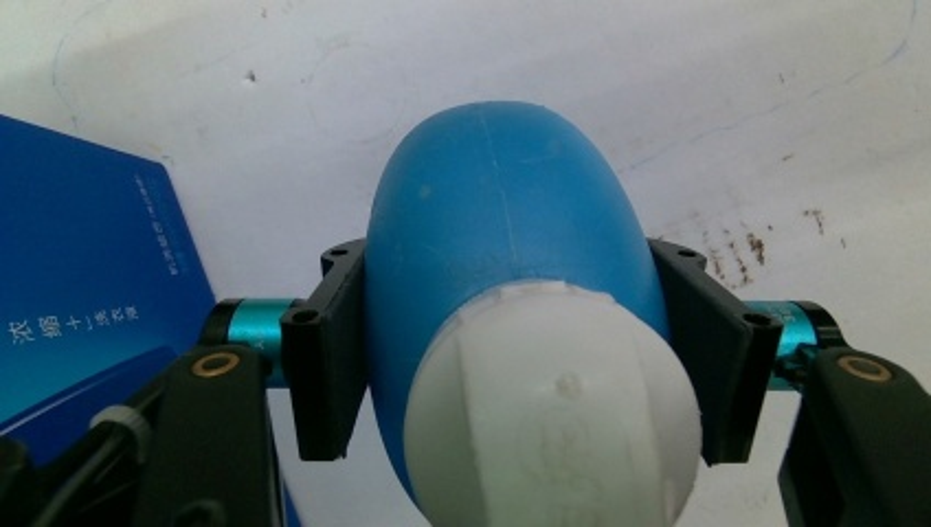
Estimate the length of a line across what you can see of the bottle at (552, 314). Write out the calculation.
Actual size ≈ 5.7 cm
Edge pixels: (367, 314), (664, 314)
Apparent size = 664 − 367 = 297 px
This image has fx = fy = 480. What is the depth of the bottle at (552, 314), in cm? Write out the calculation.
Distance from the camera = focal length × actual size / apparent size = 480 × 5.7 / 297 = 9.2 cm
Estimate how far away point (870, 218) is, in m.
0.238
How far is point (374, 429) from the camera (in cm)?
24.2
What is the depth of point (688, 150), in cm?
23.6
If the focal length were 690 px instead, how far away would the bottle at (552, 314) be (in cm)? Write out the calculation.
Distance from the camera = focal length × actual size / apparent size = 690 × 5.7 / 297 = 13.2 cm
